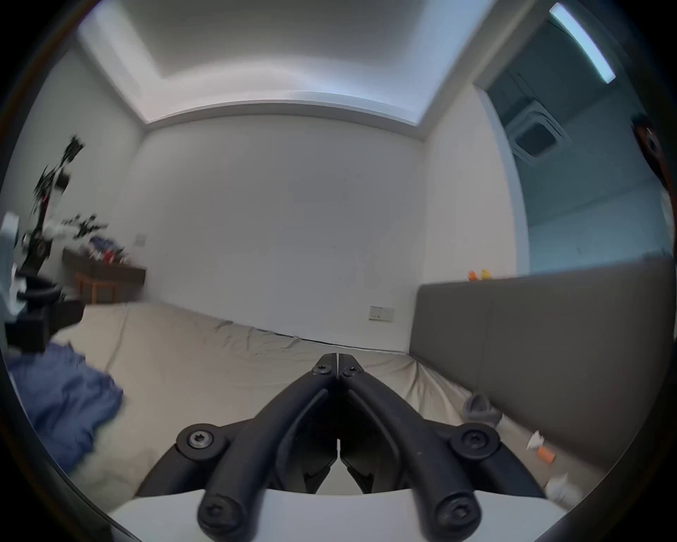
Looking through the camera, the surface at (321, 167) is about one hundred forty-five centimetres away.
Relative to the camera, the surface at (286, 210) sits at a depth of one hundred thirty-nine centimetres.
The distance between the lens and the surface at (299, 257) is one hundred thirty-six centimetres.
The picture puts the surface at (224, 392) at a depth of forty-eight centimetres.
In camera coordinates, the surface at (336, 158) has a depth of one hundred forty-seven centimetres.
